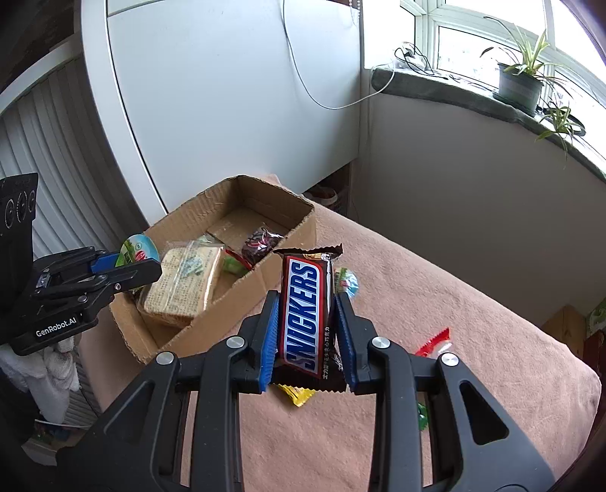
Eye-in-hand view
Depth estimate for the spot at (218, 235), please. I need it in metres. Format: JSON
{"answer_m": 0.334}

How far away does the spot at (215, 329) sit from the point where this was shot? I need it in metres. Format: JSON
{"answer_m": 0.207}

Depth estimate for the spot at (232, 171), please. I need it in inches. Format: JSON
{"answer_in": 17.0}

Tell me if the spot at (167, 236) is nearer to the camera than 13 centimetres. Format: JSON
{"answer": false}

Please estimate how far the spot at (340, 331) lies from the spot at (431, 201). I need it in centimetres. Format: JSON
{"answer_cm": 69.2}

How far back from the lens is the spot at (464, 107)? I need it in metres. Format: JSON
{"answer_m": 0.415}

